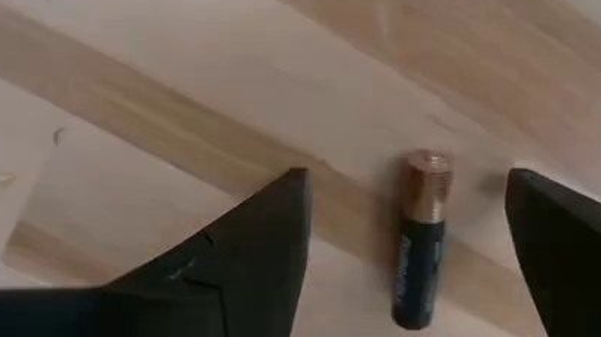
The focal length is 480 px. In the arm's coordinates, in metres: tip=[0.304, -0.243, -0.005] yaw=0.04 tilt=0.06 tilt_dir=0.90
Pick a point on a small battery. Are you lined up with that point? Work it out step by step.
Small battery: pixel (428, 167)
Spot straight below the gripper: (416, 188)
Gap right in the picture ≈ 0.002 m
Gap up in the picture ≈ 0.005 m
Picture right, in the arm's axes = (cos(yaw), sin(yaw)) = (cos(0.04), sin(0.04)) = (0.999, 0.040)
Picture up, in the arm's axes = (-sin(yaw), cos(yaw)) = (-0.040, 0.999)
Move = gap right * picture right + gap up * picture up = 0.002 * (0.999, 0.040) + 0.005 * (-0.040, 0.999) = (0.002, 0.005) m
Target = tip + move = (0.304, -0.243) + (0.002, 0.005) = (0.306, -0.238) m
Distance to move = sqrt(0.002^2 + 0.005^2) = 0.005 m
Lined up (within 0.02 m)? 0.005 < 0.02, so yes
